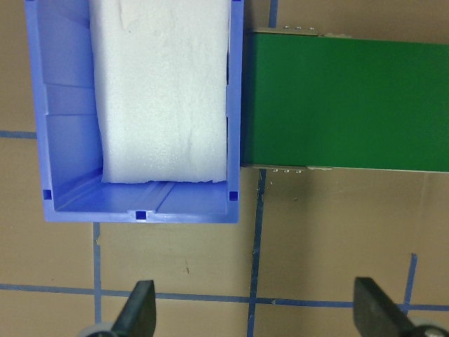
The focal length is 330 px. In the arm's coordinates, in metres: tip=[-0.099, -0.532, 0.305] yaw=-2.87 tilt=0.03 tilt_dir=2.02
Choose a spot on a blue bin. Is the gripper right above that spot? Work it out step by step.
Blue bin: pixel (75, 196)
Spot straight below the gripper: (238, 200)
Offset right in the image ≈ -0.186 m
Offset up in the image ≈ 0.000 m
Image right, in the arm's axes = (cos(yaw), sin(yaw)) = (cos(-2.87), sin(-2.87)) = (-0.963, -0.268)
Image up, in the arm's axes = (-sin(yaw), cos(yaw)) = (0.268, -0.963)
Move = offset right × image right + offset up × image up = -0.186 × (-0.963, -0.268) + 0.000 × (0.268, -0.963) = (0.179, 0.050) m
Target = tip + move = (-0.099, -0.532) + (0.179, 0.050) = (0.080, -0.482) m
Distance to move = √(0.179² + 0.050²) = 0.186 m
Lined up (within 0.02 m)? 0.186 ≥ 0.02, so no
